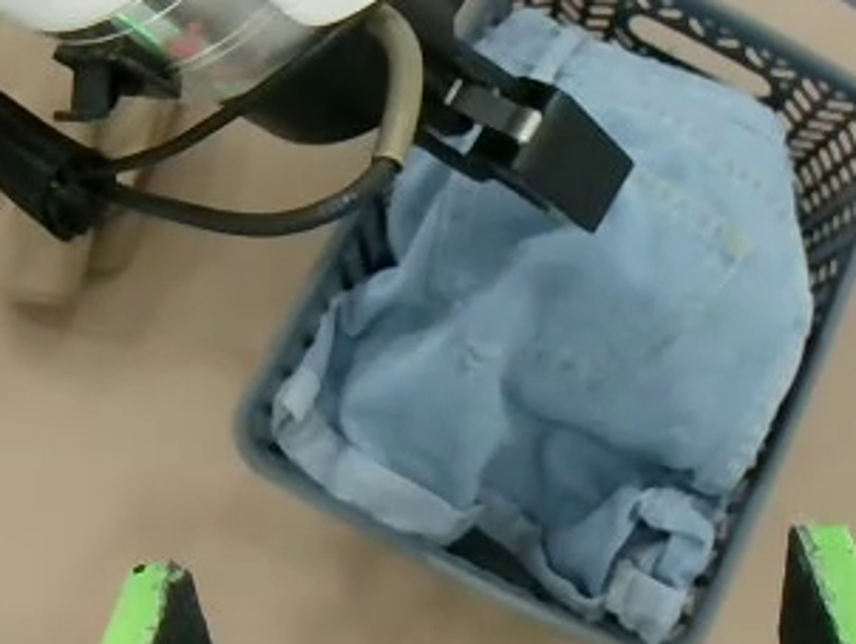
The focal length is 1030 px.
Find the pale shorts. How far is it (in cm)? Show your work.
Location: (599, 313)
Edge pixels: (387, 226), (778, 408)
Size in the image = √((778 − 387)² + (408 − 226)²) = 431 px
True size ≈ 18.9 cm
Distance = focal length × true size / size in the image = 1030 × 18.9 / 431 = 45.2 cm
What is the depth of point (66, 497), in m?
0.518
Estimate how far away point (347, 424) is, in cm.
45.2
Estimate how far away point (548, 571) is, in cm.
47.6
